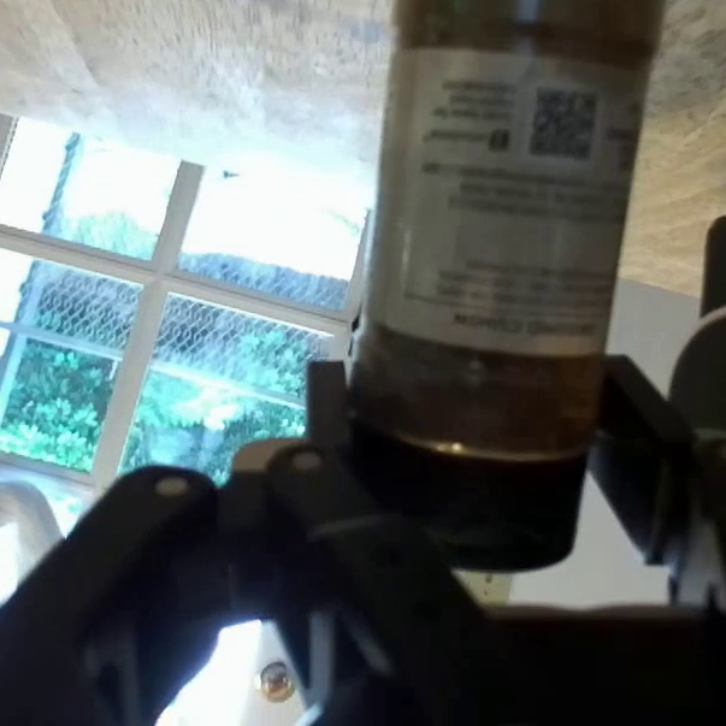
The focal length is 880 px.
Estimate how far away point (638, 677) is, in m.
0.086
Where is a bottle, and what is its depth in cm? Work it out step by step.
Pixel: (527, 11)
Edges: (374, 228), (615, 267)
Span in pixels = sqrt((615 - 374)^2 + (267 - 228)^2) = 244 px
Real span: about 3.8 cm
Distance = focal length * real span / span in pixels = 880 * 3.8 / 244 = 13.7 cm
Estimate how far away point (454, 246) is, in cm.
13.3
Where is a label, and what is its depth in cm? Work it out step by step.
Pixel: (512, 125)
Edges: (483, 350), (521, 55)
Span in pixels = sqrt((521 - 483)^2 + (350 - 55)^2) = 297 px
Real span: about 4.4 cm
Distance = focal length * real span / span in pixels = 880 * 4.4 / 297 = 13.0 cm
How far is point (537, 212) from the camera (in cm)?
13.0
